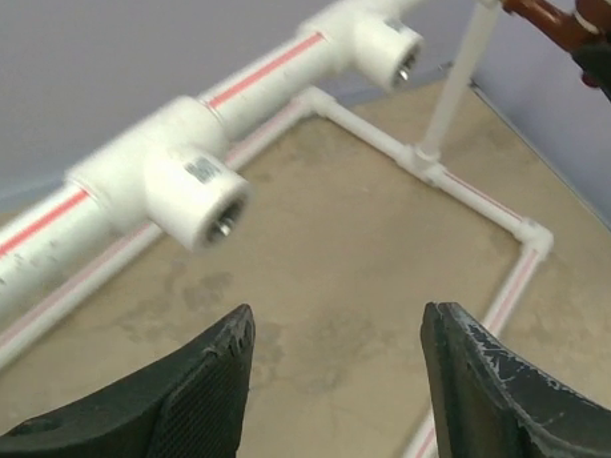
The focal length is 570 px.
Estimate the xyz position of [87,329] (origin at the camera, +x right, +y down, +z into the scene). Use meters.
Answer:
(-0.218, 0.102, 0.614)

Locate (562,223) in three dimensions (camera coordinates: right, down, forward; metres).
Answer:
(0.366, -0.008, 0.773)

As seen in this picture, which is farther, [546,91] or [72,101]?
[546,91]

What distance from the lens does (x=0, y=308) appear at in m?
0.214

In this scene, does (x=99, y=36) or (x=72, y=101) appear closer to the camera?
(x=99, y=36)

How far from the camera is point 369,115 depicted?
2.793 ft

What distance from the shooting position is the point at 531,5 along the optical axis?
38.6 cm

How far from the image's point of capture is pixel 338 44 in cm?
30.7

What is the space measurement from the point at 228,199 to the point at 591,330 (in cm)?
60.8

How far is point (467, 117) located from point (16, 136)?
61.0cm

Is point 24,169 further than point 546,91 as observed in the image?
No

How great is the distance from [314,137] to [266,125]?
0.227 ft

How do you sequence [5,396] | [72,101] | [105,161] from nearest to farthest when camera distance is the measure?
1. [105,161]
2. [5,396]
3. [72,101]

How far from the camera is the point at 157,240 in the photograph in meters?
0.683

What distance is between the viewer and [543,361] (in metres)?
0.644

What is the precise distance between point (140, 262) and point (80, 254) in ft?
1.468

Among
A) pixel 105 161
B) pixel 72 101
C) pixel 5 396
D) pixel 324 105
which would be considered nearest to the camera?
pixel 105 161

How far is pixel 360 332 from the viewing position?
643 millimetres

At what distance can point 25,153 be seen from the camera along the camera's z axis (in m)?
0.666

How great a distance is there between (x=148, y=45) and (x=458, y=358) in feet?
1.940

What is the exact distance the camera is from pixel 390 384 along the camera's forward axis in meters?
0.610

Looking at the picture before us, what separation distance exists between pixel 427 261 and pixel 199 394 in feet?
2.063

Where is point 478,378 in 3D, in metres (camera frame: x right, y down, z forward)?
(0.031, 0.027, 0.099)
